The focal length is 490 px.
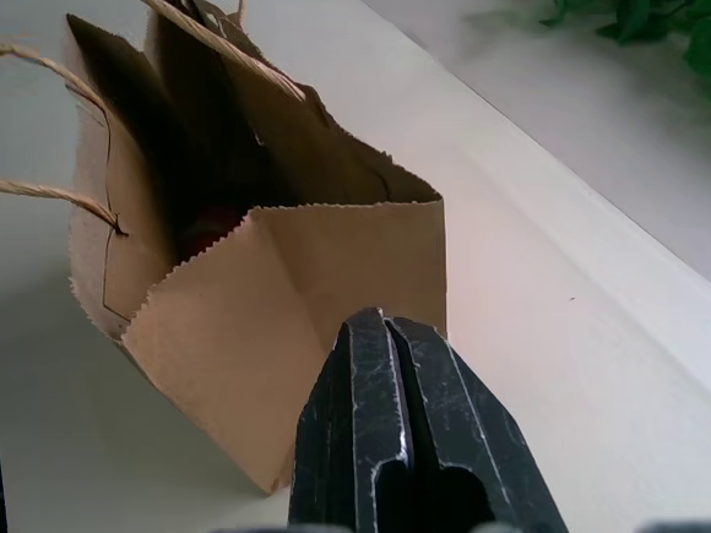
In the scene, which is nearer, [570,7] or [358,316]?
[358,316]

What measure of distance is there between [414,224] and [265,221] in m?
0.044

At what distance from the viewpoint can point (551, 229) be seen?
296mm

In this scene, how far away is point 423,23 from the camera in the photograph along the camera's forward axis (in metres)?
0.460

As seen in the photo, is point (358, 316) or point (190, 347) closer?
point (358, 316)

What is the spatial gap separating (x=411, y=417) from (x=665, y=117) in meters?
0.382

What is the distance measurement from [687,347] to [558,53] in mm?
277

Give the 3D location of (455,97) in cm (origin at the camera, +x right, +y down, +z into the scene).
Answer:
(8.0, -13.5, 38.8)

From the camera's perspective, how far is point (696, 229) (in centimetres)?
28.8

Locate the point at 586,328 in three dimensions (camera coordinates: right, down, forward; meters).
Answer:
(0.121, 0.033, 0.253)

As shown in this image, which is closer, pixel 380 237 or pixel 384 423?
pixel 384 423

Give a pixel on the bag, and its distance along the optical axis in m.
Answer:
[293, 298], 0.165 m

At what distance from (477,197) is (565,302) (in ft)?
0.296

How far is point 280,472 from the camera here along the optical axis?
0.588ft

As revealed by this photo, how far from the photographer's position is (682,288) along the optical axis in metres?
0.263

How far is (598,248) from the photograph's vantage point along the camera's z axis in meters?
0.285

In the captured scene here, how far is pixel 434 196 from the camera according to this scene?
0.450 feet

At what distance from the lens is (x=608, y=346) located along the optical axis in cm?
24.6
